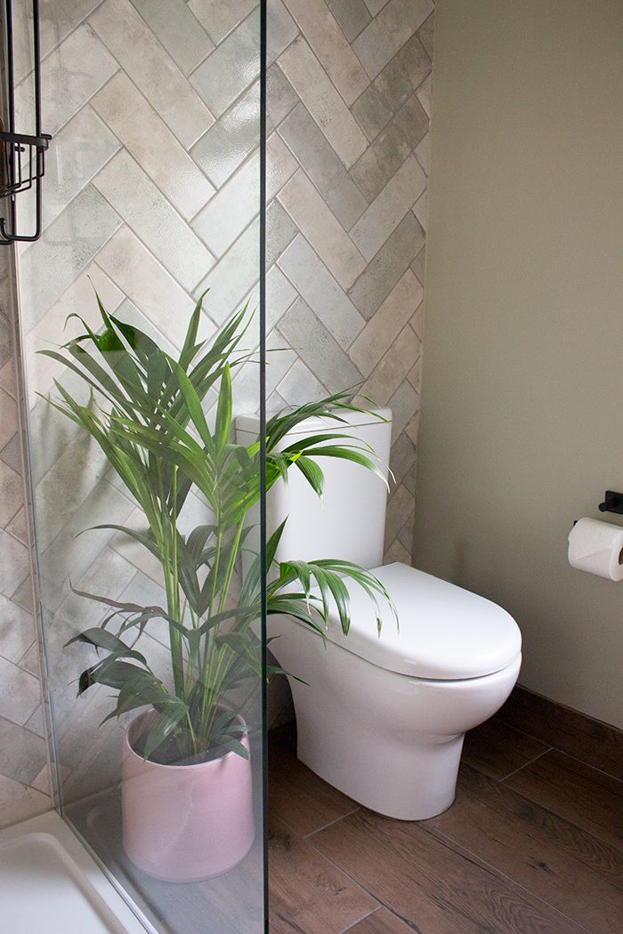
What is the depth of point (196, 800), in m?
1.302
